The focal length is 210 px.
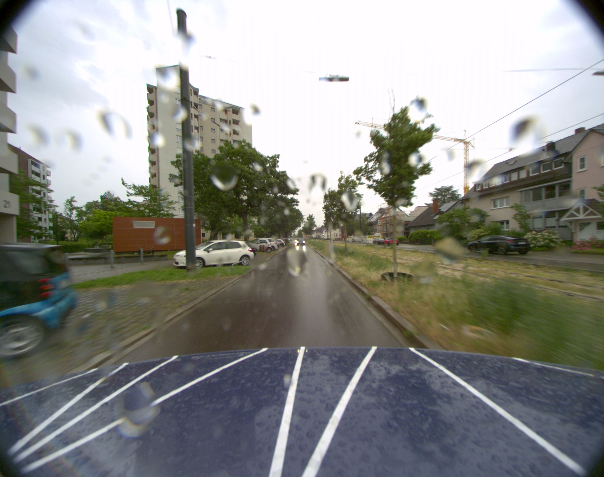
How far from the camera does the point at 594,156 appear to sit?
17231 mm

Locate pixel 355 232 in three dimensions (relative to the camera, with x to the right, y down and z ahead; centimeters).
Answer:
(1944, -320, 7828)

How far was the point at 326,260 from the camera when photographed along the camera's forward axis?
45.9 feet

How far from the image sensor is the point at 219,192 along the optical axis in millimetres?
16207

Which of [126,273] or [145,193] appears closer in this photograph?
[126,273]

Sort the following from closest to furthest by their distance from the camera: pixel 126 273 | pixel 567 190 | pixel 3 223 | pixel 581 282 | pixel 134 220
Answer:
pixel 581 282, pixel 126 273, pixel 3 223, pixel 134 220, pixel 567 190

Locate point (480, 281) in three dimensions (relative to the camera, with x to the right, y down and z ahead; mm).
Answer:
(6438, 1473, 7719)

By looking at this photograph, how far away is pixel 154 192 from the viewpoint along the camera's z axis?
2439cm

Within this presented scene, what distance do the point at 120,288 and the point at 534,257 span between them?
78.7ft

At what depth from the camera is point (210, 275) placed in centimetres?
905

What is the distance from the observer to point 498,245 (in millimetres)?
16630

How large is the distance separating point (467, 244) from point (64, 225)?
401 ft

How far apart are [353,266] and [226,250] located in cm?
696

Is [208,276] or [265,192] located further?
[265,192]

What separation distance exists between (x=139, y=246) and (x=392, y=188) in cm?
2407

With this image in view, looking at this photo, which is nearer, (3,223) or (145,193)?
(3,223)

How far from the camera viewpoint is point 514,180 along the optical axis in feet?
81.4

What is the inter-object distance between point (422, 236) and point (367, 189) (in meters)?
34.5

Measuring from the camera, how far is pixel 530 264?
985cm

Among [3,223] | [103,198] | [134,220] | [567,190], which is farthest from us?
[103,198]

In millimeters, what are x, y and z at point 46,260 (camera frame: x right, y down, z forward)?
(-4088, 317, 3370)

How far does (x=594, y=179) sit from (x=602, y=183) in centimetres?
67

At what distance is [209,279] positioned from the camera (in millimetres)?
8658
